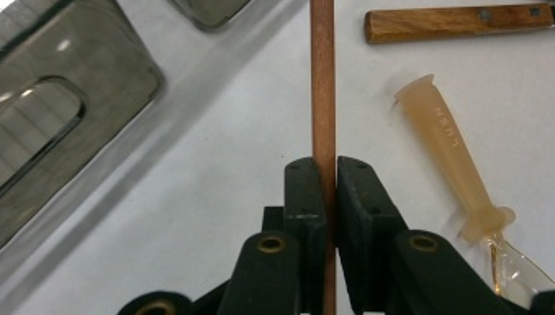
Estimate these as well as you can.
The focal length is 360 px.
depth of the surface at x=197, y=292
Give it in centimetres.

16.0

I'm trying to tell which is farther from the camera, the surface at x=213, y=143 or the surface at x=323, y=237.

surface at x=213, y=143

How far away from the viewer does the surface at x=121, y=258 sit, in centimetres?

16.5

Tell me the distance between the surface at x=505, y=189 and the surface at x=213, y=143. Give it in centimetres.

14.6

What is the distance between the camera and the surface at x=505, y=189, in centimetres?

16.9

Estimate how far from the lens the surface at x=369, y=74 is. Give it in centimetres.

18.6

